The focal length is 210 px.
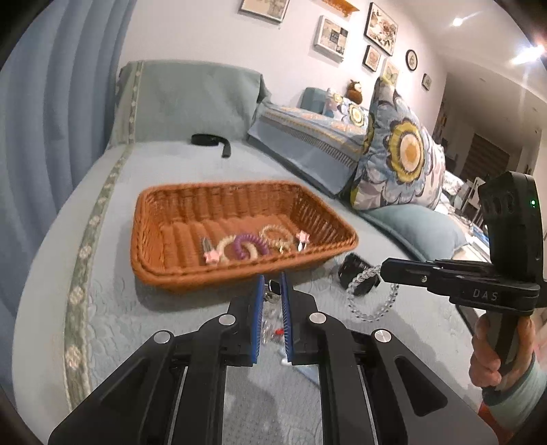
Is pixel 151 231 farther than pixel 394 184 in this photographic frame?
No

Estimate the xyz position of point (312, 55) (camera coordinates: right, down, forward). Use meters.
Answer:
(0.289, -1.250, 1.146)

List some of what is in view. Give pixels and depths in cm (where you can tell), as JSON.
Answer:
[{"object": "black watch", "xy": [356, 270]}, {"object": "small dark metal charm", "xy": [274, 286]}, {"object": "gold beaded bracelet", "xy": [275, 236]}, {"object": "purple coil hair tie", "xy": [244, 245]}, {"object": "brown wicker basket", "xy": [164, 219], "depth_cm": 30.5}, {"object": "clear beaded bracelet", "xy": [371, 301]}]

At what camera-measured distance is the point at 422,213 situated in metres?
0.49

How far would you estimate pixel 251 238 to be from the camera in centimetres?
28.4

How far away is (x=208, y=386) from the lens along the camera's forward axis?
4.6 centimetres

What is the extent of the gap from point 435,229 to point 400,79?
7.298ft

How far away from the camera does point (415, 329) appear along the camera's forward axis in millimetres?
235

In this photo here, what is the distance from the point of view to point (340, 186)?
61.0cm

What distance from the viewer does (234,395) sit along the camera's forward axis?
0.466 ft

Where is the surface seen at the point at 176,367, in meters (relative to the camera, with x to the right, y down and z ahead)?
(-0.037, 0.054, 0.061)

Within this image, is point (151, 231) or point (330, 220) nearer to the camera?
point (151, 231)

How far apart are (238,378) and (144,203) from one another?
0.24 m

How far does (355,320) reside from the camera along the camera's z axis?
0.790 ft

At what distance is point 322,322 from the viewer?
0.246 ft

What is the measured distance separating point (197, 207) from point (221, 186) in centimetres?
5.4

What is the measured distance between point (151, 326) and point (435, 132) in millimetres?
4123

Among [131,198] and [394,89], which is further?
[394,89]
